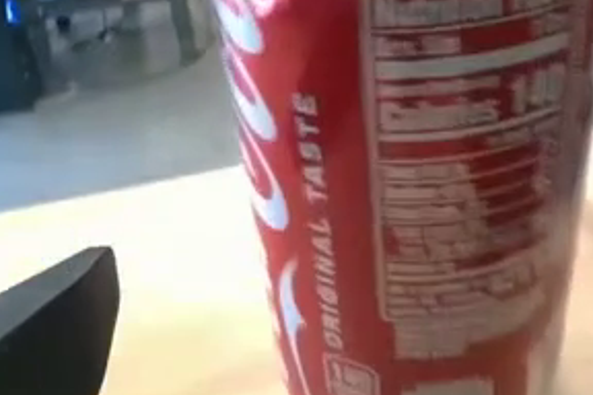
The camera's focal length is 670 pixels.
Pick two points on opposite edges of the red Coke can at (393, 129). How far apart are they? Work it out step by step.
Actual size ~ 6.0 cm
Endpoints: (239, 129), (591, 129)
Size in pixels = 591 - 239 = 352 px
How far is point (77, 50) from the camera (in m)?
3.08
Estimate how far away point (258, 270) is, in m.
0.20
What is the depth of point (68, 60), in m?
2.99
